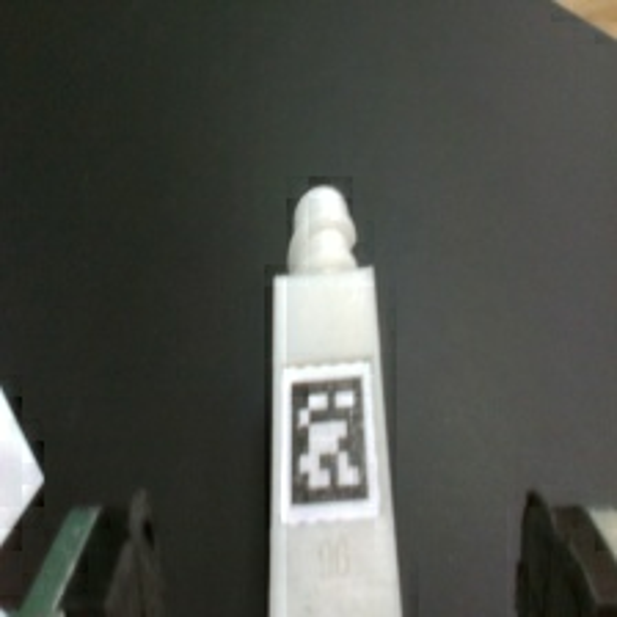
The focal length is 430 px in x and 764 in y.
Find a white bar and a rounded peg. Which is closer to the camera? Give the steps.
White bar: at (331, 414), depth ≈ 11.7 cm
Rounded peg: at (329, 221), depth ≈ 14.7 cm
Depths: 11.7 < 14.7
Closer: white bar
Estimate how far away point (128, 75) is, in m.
0.218
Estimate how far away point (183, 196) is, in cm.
18.8
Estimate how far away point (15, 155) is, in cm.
20.3
